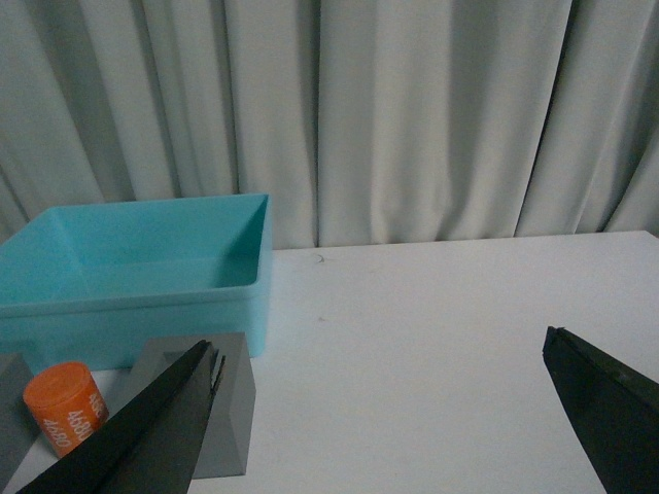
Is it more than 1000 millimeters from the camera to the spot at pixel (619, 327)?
Nope
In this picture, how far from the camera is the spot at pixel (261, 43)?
490 millimeters
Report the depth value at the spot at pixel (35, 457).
373 millimeters
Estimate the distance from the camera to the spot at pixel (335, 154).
569 millimeters
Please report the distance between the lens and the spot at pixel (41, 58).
499 millimeters
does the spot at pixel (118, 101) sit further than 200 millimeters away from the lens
Yep
